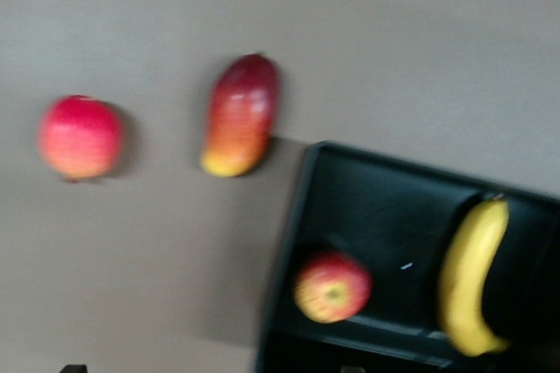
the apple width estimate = 7.5 cm
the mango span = 11.6 cm
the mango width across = 6.3 cm
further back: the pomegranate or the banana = the banana
